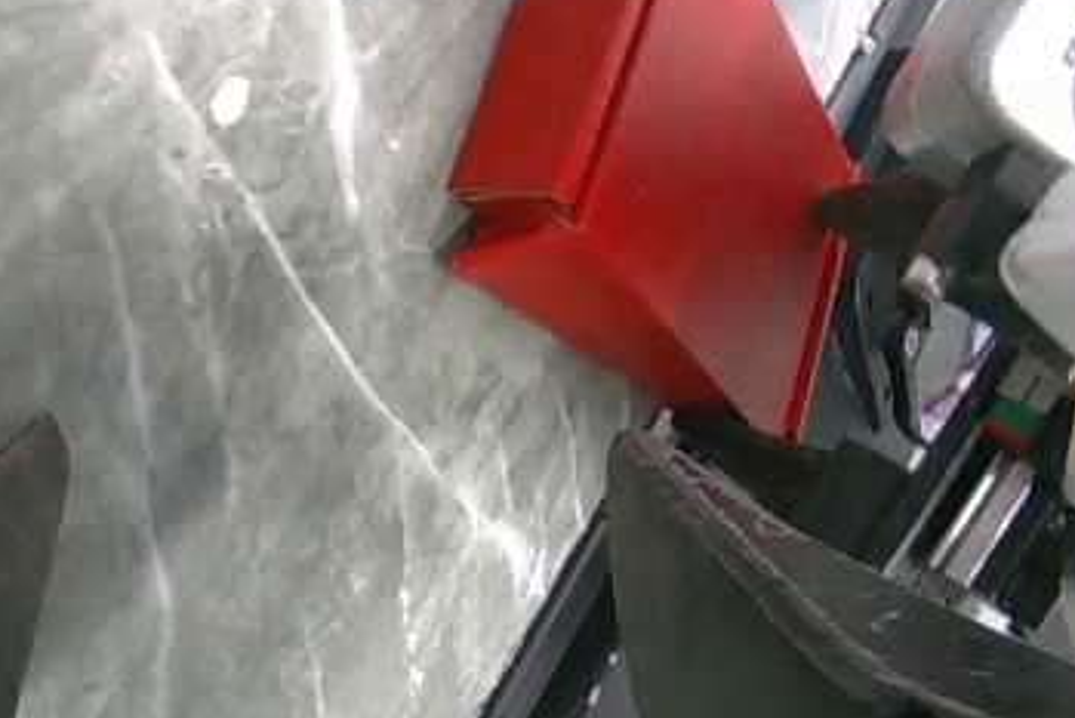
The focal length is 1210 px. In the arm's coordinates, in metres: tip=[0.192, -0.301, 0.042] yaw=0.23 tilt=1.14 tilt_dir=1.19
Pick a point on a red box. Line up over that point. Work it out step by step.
Red box: pixel (648, 155)
Spot straight below the gripper: (158, 429)
Gap right in the image ≈ 0.092 m
Gap up in the image ≈ 0.044 m
Image right, in the arm's axes = (cos(yaw), sin(yaw)) = (cos(0.23), sin(0.23)) = (0.974, 0.228)
Image up, in the arm's axes = (-sin(yaw), cos(yaw)) = (-0.228, 0.974)
Move = gap right × image right + gap up × image up = 0.092 × (0.974, 0.228) + 0.044 × (-0.228, 0.974) = (0.080, 0.064) m
Goal = tip + move = (0.192, -0.301) + (0.080, 0.064) = (0.272, -0.237) m
Length of the move = √(0.080² + 0.064²) = 0.102 m
Lined up before the move (within 0.02 m)? 0.102 ≥ 0.02, so no
